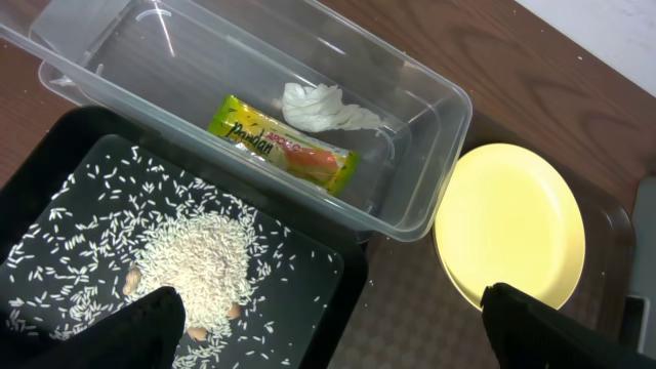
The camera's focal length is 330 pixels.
Looking at the black tray located at column 92, row 137 and the yellow-green wrapper located at column 322, row 163, the one closer to the robot's fingers is the yellow-green wrapper.
In the gripper's forward direction, the gap from the tips to the white tissue located at column 315, row 112 measures 9.1 inches.
Centering the tool tip on the white tissue located at column 315, row 112 calls for a sideways translation of 0.6 inches left.
